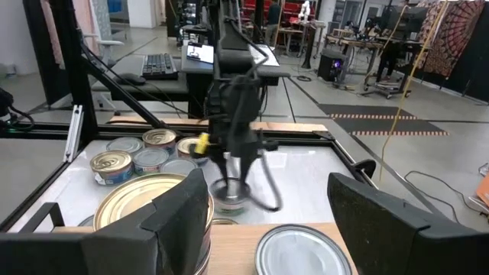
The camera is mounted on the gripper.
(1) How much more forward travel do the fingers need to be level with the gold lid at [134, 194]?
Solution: Around 7.8cm.
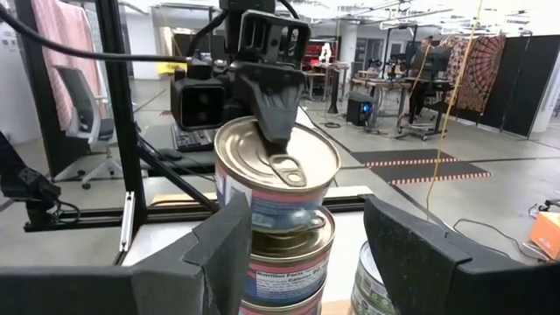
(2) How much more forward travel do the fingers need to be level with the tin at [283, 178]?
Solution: Around 5.7cm.
